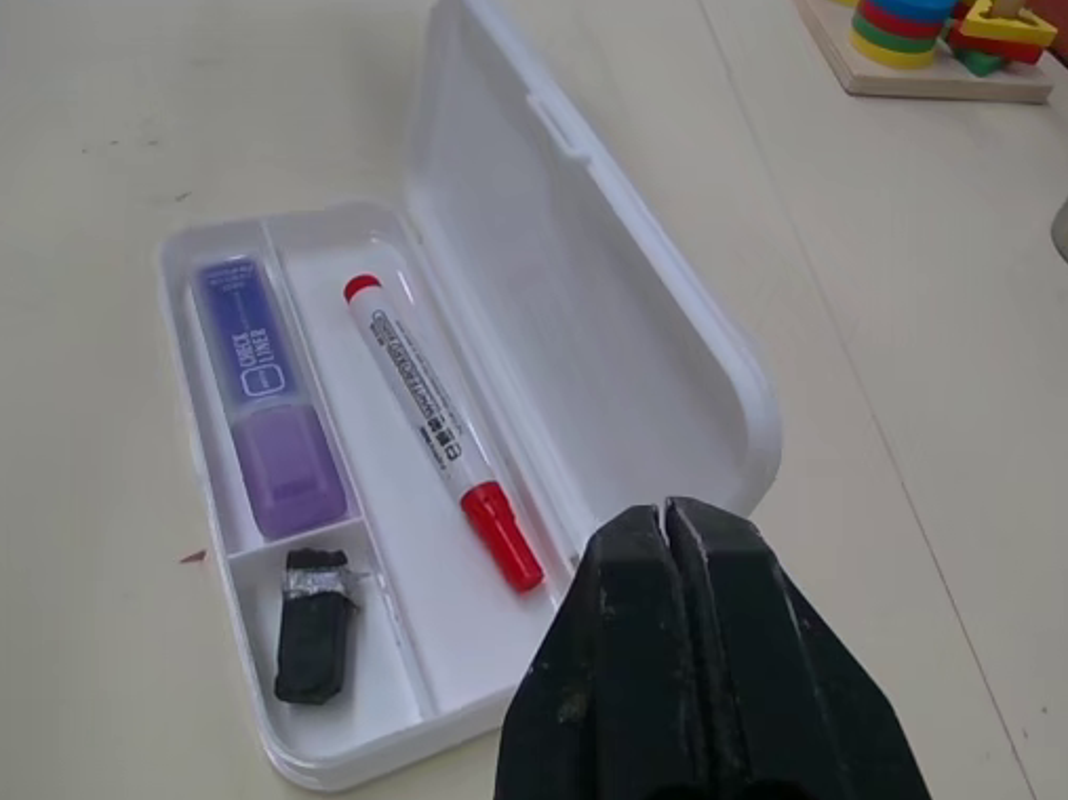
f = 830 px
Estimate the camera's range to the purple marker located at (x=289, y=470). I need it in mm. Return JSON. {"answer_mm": 248}
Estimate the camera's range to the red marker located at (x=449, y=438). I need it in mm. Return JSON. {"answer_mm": 266}
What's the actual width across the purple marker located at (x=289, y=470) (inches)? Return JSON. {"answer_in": 1.0}
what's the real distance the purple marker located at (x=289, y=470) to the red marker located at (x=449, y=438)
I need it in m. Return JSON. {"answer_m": 0.050}
